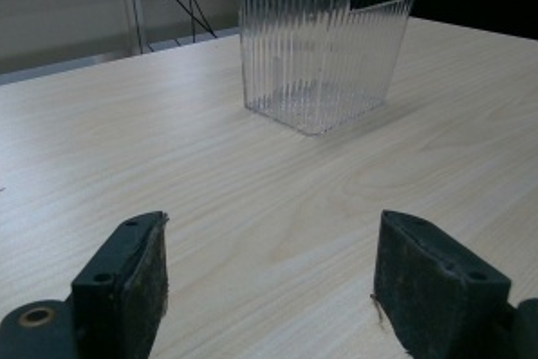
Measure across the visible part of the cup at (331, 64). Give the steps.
Physical size: about 12.0 cm
Opposite edges: (242, 64), (394, 64)
Apparent size = 394 - 242 = 152 px
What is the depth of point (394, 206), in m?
0.23
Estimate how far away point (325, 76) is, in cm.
26.2
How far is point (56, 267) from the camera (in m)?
0.19
